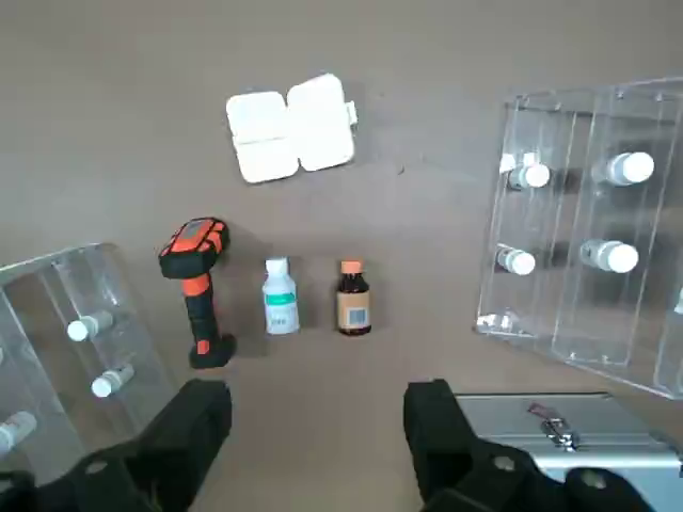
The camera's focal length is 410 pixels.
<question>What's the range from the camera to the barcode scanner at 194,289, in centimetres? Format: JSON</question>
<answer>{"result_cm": 50.6}</answer>
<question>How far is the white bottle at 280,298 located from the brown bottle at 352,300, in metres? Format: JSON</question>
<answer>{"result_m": 0.094}</answer>
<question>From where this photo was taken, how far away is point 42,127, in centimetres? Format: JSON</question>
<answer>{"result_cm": 56.1}</answer>
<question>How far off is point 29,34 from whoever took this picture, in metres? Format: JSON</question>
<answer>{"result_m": 0.544}</answer>
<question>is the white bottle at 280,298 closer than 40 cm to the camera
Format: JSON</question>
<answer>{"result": false}</answer>
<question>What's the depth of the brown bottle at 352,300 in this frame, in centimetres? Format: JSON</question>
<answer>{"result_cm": 53.6}</answer>
